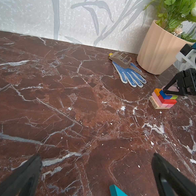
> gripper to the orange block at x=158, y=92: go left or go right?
Right.
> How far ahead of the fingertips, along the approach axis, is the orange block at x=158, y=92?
Approx. 0.315 m.
